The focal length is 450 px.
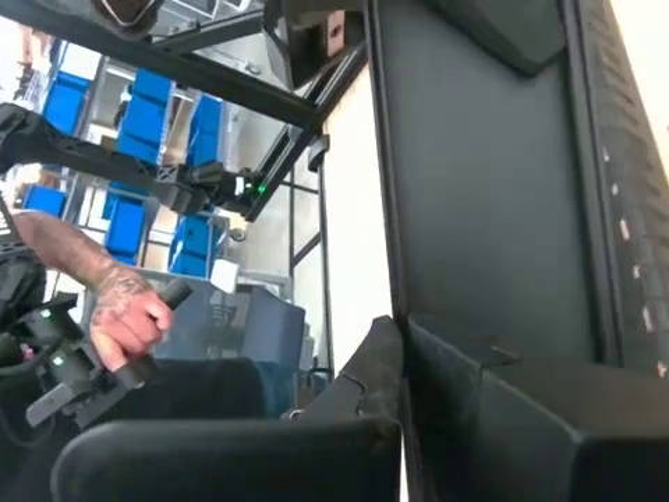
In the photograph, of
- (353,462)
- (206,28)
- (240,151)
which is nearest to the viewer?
(353,462)

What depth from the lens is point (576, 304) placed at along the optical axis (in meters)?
0.113

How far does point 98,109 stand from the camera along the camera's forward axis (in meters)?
3.853

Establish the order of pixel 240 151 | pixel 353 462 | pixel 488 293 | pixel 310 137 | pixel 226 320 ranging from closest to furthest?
1. pixel 353 462
2. pixel 488 293
3. pixel 310 137
4. pixel 226 320
5. pixel 240 151

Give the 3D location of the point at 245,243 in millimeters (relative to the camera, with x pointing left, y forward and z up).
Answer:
(755, 3916, 65)

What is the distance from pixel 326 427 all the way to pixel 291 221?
3116mm

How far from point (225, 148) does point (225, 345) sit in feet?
9.795

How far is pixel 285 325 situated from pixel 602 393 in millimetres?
1596

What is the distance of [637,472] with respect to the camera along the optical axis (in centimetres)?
3.3

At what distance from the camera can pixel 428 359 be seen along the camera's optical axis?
8.0 cm

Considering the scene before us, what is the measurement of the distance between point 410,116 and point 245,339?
1.913 metres

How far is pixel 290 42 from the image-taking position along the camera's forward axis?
181 millimetres

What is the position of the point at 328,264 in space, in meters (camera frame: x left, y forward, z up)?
(0.007, 0.559, -0.016)

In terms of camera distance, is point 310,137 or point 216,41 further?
point 310,137

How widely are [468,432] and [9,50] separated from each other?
471.1cm

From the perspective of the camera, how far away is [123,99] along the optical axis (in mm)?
4038

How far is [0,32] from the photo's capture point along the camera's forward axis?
11.944ft

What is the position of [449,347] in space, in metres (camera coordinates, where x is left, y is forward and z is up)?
(-0.018, 0.069, -0.015)

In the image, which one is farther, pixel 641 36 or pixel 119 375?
pixel 119 375

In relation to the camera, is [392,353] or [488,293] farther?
[488,293]

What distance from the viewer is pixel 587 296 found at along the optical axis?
11.4cm

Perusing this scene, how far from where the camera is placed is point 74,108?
3.678 m

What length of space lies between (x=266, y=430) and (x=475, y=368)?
3.6 cm
